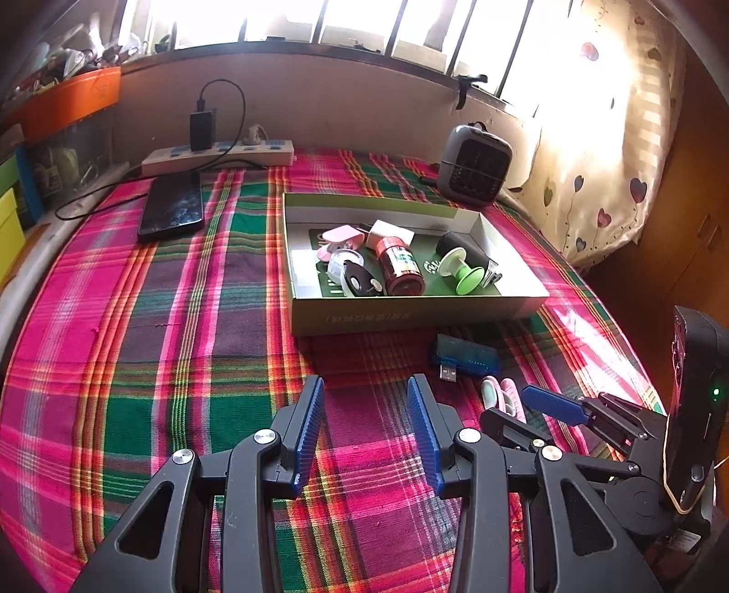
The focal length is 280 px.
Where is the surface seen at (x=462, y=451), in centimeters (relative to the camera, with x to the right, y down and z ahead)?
(2.9, 4.2, 7.2)

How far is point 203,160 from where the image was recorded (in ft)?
1.07

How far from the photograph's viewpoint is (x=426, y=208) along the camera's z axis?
11.74 inches

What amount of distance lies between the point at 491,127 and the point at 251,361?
2.221ft

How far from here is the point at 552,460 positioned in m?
0.06

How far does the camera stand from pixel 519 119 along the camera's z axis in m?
0.49

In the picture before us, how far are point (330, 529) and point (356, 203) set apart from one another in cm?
27.3

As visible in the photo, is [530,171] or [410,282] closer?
[410,282]

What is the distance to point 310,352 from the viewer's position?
0.582ft

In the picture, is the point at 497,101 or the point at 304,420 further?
the point at 497,101

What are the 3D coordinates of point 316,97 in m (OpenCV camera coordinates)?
(-0.086, -0.390, 0.403)

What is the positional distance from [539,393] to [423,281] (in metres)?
0.12

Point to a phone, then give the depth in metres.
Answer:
[173,208], 0.239 metres

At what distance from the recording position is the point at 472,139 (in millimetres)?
355

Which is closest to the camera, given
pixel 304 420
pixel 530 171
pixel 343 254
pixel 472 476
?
pixel 472 476

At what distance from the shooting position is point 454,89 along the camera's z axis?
430 millimetres

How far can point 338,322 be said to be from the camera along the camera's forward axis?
179 millimetres

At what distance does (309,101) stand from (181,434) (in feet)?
1.75

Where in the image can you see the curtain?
(606, 137)

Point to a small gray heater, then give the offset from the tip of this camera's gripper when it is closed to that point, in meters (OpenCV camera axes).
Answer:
[474,164], offset (0.178, -0.268, 0.253)

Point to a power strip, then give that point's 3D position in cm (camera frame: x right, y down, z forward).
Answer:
[219, 155], at (-21.6, -23.0, 33.4)
